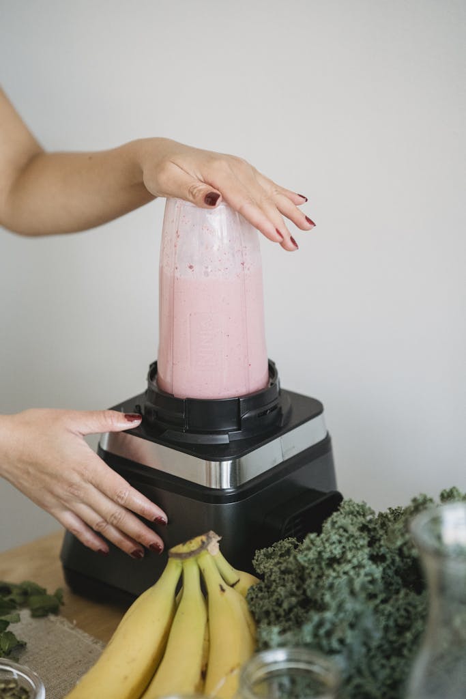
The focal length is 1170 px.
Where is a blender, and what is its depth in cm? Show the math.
Location: (211, 414)
Edge pixels: (153, 582), (228, 207)
Apparent size = sqrt((228 - 153)^2 + (582 - 207)^2) = 382 px
Real size: about 32.2 cm
Depth = focal length * real size / apparent size = 1170 * 32.2 / 382 = 98.6 cm
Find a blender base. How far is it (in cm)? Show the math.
Location: (213, 508)
Edge pixels: (63, 564), (331, 454)
Apparent size = sqrt((331 - 63)^2 + (564 - 454)^2) = 290 px
Real size: about 24.6 cm
Depth = focal length * real size / apparent size = 1170 * 24.6 / 290 = 99.2 cm
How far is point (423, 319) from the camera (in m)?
1.26
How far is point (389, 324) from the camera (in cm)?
130.1
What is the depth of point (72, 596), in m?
1.08
